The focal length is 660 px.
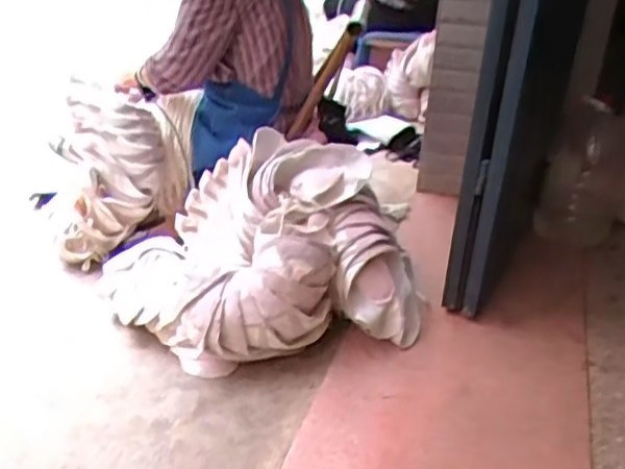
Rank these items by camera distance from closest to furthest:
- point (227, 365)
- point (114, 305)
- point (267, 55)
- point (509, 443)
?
1. point (509, 443)
2. point (227, 365)
3. point (114, 305)
4. point (267, 55)

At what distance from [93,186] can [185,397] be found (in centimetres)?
60.5

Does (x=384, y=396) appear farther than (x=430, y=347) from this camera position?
No

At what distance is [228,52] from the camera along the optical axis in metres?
1.68

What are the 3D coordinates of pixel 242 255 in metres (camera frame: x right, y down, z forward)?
(-0.152, 0.046, 1.435)

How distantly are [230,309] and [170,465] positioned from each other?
12.08 inches

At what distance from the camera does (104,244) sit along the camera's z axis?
1.79 m

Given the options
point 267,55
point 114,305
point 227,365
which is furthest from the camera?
point 267,55

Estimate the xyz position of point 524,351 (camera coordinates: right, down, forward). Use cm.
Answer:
(48.1, 26.6, 150.9)

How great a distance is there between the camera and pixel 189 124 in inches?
69.42

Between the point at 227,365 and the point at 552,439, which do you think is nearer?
the point at 552,439

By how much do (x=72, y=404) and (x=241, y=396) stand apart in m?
0.33

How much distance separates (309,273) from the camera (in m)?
1.34

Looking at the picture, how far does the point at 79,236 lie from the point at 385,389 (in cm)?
87.3

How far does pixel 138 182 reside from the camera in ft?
5.64

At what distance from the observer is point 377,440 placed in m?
1.23

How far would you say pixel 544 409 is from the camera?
4.332 feet

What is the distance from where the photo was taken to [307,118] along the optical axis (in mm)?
1848

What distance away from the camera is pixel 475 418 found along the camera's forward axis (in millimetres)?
1299

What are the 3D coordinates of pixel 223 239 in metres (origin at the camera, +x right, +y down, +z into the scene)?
(-0.197, 0.010, 1.468)

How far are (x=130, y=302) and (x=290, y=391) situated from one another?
1.336ft

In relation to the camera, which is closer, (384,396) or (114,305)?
(384,396)

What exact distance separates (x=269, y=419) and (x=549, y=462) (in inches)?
20.62
